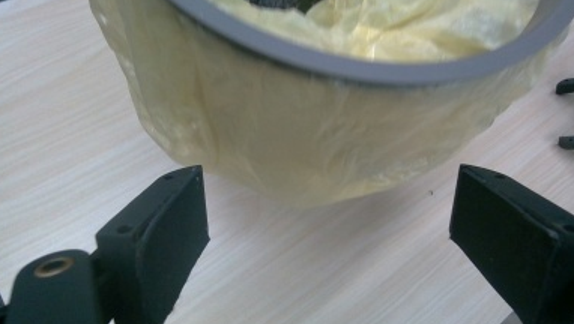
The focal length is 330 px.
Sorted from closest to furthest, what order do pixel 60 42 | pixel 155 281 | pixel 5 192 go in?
pixel 155 281
pixel 5 192
pixel 60 42

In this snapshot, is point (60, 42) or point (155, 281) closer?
point (155, 281)

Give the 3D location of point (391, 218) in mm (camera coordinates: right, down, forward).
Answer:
(116, 63, 358)

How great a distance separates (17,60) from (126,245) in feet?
1.36

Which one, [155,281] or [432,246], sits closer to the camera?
[155,281]

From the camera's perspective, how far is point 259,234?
33.6 centimetres

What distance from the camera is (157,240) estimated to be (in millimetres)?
72

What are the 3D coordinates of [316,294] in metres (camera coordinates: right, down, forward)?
(0.030, 0.133, 0.325)

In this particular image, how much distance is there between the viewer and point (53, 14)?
383 mm

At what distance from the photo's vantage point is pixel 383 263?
342 mm

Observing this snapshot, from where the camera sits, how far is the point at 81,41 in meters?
0.38

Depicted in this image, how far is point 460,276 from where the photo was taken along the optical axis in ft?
1.14

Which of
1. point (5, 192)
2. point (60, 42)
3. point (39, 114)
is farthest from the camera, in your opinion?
point (60, 42)

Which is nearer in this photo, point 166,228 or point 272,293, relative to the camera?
point 166,228

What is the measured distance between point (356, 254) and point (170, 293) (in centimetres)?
28.9

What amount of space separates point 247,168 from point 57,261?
0.12 meters

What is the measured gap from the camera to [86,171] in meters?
0.33

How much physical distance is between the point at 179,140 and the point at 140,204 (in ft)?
0.34

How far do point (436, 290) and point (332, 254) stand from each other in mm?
118

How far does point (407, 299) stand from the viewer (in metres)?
0.33

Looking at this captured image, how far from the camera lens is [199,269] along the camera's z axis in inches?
12.57

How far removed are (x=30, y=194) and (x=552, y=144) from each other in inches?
23.83

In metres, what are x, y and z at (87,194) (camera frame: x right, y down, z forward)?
(-0.197, 0.032, 0.328)
